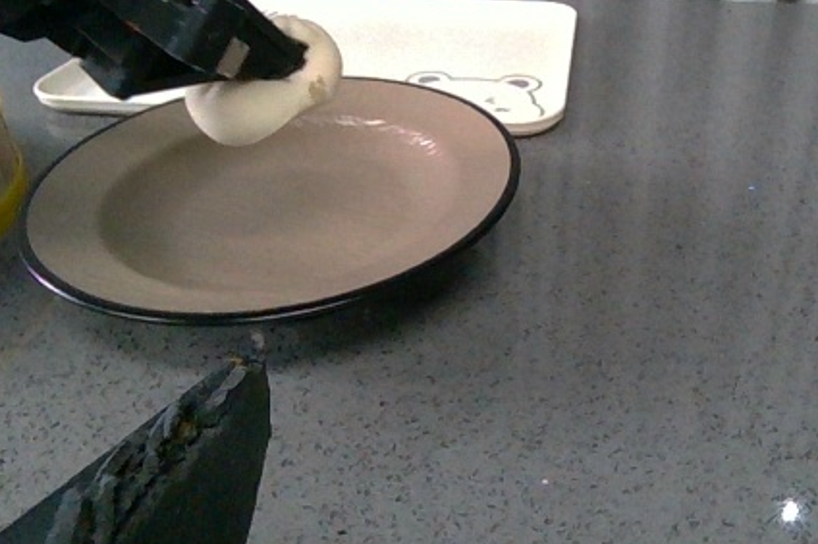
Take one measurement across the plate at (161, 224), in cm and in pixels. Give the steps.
Actual size ~ 20.9 cm
Opposite edges: (23, 238), (518, 172)
Apparent size = sqrt((518 - 23)**2 + (238 - 172)**2) = 499 px
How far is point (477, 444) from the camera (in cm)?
27.9
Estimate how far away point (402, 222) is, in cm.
37.3
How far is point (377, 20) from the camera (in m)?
0.707
